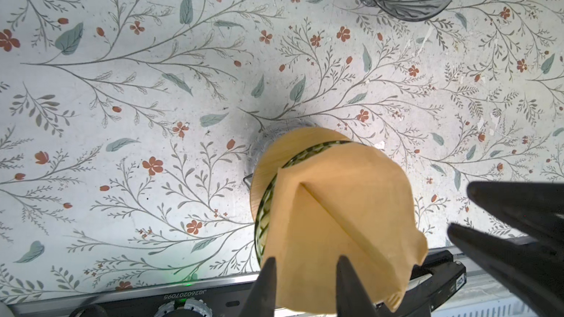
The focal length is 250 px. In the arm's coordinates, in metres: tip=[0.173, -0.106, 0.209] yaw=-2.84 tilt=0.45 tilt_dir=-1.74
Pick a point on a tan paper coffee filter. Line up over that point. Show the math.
Tan paper coffee filter: pixel (343, 204)
Where the gripper would land: (265, 165)
Error right in the image ≈ 0.047 m
Error up in the image ≈ -0.006 m
Image right, in the arm's axes = (cos(yaw), sin(yaw)) = (cos(-2.84), sin(-2.84)) = (-0.955, -0.297)
Image up, in the arm's axes = (-sin(yaw), cos(yaw)) = (0.297, -0.955)
Move = error right × image right + error up × image up = 0.047 × (-0.955, -0.297) + (-0.006) × (0.297, -0.955) = (-0.047, -0.008) m
Target = tip + move = (0.173, -0.106) + (-0.047, -0.008) = (0.126, -0.114) m
Length of the move = √((-0.047)² + (-0.008)²) = 0.048 m
Lined up before the move (within 0.02 m)? 0.048 ≥ 0.02, so no
